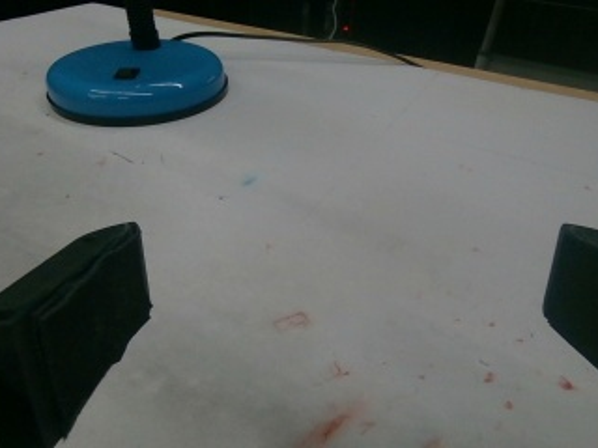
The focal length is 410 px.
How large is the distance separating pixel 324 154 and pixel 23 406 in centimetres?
22.9

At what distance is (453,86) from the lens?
373 millimetres

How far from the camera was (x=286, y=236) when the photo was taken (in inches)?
7.99

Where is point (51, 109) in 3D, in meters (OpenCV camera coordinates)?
(-0.189, -0.088, 0.314)

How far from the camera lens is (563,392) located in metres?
0.138

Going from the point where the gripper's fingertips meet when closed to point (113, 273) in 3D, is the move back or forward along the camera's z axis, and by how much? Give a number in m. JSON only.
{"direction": "back", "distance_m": 0.037}

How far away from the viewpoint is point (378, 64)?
1.378 ft

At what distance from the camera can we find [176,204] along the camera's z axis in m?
0.222

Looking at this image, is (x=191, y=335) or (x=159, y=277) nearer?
(x=191, y=335)

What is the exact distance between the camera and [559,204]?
22.8cm

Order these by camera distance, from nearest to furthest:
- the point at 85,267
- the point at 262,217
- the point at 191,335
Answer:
the point at 85,267 < the point at 191,335 < the point at 262,217

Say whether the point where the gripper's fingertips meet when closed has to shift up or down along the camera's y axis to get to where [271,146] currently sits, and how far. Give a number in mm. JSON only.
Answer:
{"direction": "up", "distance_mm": 59}

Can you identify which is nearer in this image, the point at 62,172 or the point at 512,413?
the point at 512,413

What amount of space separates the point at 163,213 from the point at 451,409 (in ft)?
0.528

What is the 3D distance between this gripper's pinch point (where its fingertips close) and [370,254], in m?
0.085

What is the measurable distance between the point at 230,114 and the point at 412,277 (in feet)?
0.651

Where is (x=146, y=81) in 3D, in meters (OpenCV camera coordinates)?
(-0.111, -0.104, 0.298)

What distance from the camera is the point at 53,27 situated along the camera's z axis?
0.490 metres

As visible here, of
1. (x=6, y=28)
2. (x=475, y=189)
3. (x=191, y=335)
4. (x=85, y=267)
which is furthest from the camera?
(x=6, y=28)

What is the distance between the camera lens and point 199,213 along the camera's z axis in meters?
0.215

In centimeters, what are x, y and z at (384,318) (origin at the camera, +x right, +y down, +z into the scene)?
(3.5, 3.8, 16.4)

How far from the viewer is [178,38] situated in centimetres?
42.6

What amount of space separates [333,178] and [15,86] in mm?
292

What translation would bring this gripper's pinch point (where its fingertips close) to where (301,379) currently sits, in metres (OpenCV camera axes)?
(-0.011, 0.048, 0.030)

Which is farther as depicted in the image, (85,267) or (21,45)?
(21,45)

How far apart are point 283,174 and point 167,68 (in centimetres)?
14.9

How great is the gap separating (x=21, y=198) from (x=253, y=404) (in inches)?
6.94
